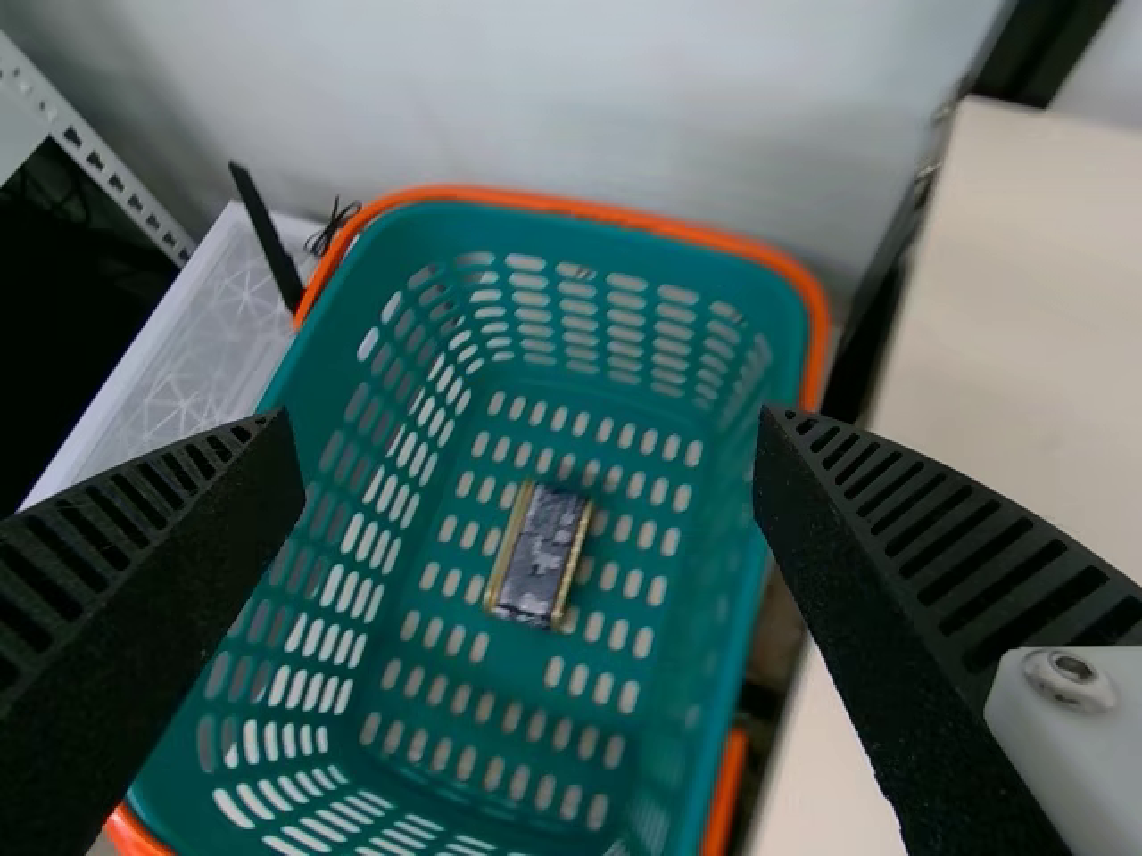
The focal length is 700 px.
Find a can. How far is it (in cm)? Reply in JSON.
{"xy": [541, 559], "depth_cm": 46.8}
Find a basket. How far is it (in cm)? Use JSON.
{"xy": [552, 211], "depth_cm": 42.5}
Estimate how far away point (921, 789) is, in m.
0.077
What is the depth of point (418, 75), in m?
0.575
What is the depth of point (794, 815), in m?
0.243
